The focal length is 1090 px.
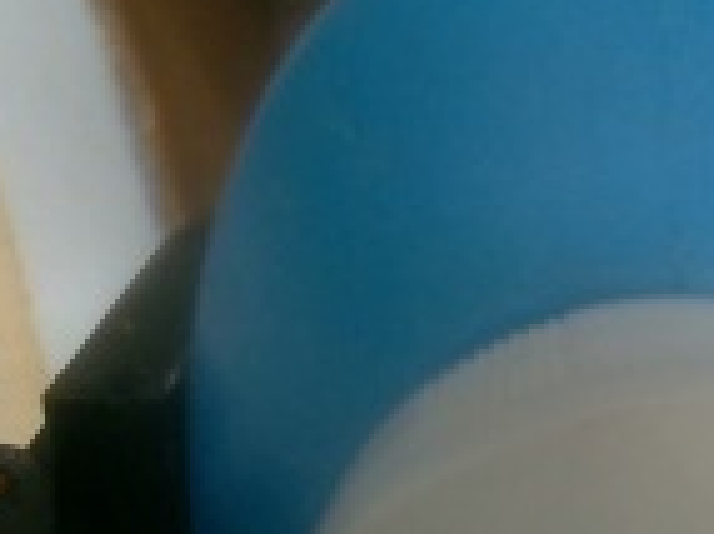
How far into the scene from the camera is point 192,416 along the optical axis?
9.2 cm

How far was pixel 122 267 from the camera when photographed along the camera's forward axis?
1.561 feet

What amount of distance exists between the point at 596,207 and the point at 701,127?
0.010m

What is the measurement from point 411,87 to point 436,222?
0.012 m

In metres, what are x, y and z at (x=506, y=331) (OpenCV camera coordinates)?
(0.011, 0.005, 0.075)

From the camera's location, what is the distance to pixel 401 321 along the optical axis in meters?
0.079

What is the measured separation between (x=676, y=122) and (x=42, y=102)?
0.423m

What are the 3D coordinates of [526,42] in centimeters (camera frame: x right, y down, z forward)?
(1.3, -1.8, 8.4)

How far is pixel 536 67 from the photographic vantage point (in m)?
0.082

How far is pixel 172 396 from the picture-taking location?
0.093 m

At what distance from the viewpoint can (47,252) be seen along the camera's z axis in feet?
1.584

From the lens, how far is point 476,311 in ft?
0.252

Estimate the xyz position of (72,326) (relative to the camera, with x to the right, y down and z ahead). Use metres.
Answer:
(-0.122, 0.026, 0.486)

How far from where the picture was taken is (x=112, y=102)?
1.516ft

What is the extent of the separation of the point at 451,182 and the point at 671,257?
0.017 meters

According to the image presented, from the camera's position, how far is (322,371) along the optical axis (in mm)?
82
